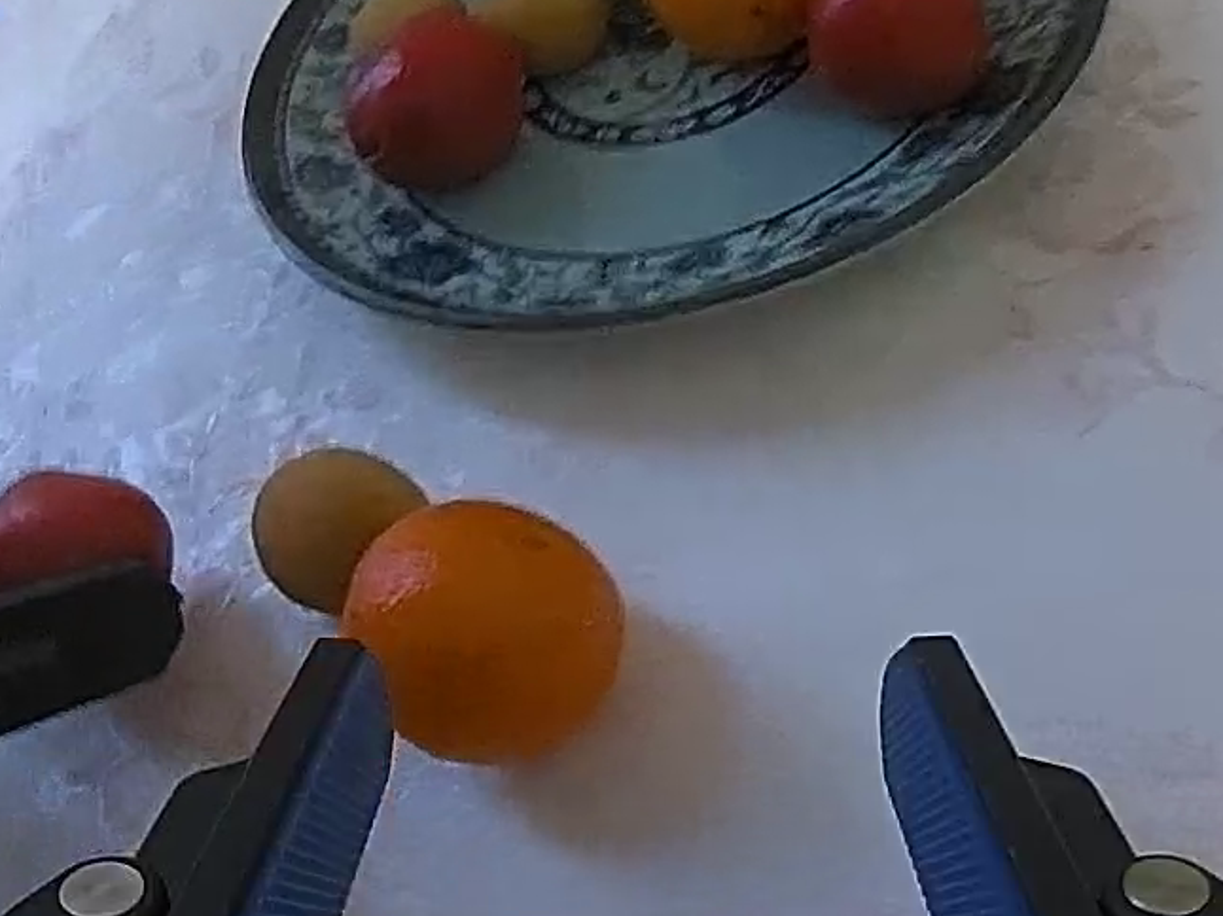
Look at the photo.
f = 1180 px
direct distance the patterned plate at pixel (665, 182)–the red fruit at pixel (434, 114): 4 centimetres
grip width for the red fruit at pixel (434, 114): 3 centimetres
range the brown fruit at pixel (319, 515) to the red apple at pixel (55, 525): 4 centimetres
